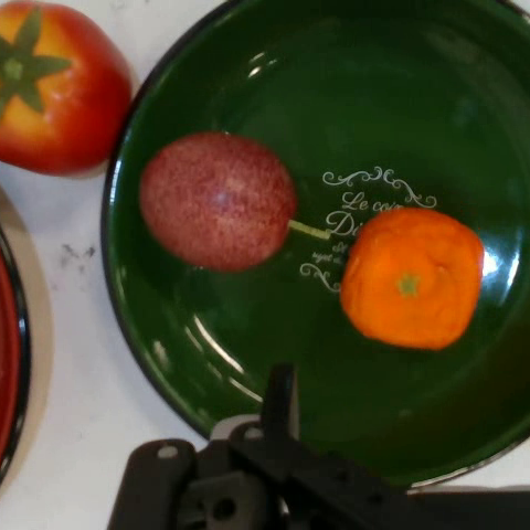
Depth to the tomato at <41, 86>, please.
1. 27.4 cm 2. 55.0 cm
1. 27.4 cm
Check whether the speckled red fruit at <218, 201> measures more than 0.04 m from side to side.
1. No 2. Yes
2. Yes
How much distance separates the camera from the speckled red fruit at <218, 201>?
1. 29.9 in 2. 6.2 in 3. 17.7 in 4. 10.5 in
4. 10.5 in
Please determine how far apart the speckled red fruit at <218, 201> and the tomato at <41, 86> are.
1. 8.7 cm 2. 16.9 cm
1. 8.7 cm
